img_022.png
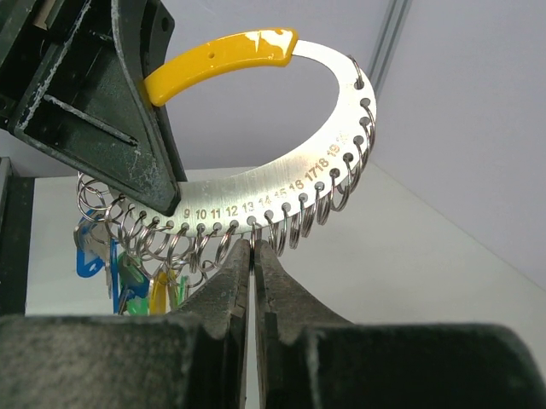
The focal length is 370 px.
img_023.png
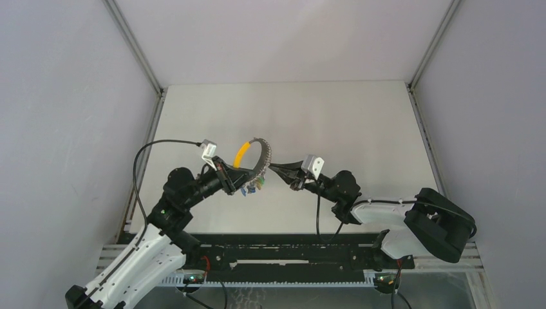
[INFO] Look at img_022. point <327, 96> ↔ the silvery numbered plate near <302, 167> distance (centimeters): 71.5
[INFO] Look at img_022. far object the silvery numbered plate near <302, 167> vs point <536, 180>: point <536, 180>
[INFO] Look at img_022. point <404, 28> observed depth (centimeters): 75.7
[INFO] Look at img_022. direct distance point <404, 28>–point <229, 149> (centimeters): 43.5
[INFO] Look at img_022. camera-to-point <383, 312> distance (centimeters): 47.6
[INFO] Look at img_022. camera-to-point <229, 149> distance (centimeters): 78.4
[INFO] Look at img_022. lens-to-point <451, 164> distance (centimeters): 69.2
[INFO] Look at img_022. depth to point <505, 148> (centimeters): 60.7
